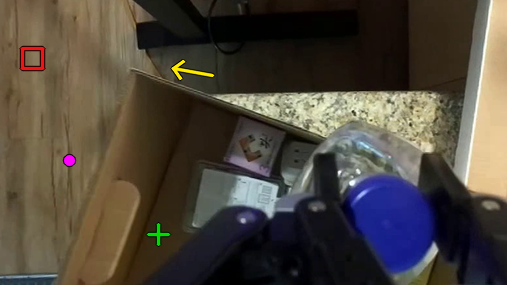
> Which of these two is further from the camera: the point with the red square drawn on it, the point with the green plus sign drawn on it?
The point with the red square drawn on it
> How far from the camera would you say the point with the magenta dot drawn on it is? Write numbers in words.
One hundred fifty-eight centimetres
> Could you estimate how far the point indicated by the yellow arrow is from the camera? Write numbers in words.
One hundred fifty-five centimetres
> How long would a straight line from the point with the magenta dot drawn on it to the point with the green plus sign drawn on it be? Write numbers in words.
One hundred two centimetres
